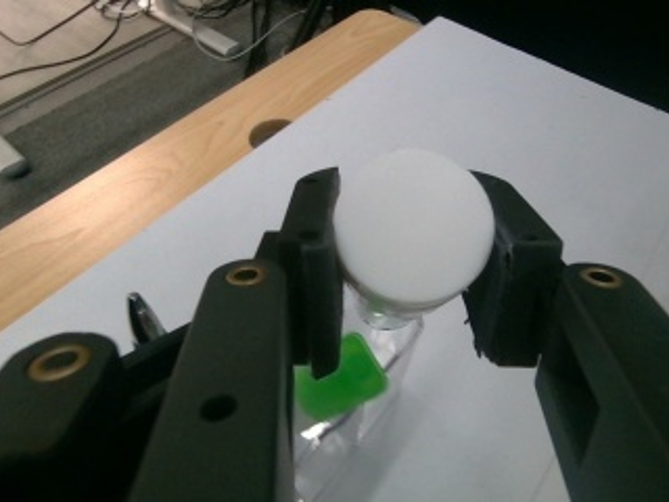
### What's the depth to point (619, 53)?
27.4 inches

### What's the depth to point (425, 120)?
15.8 inches

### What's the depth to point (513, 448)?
9.5 inches

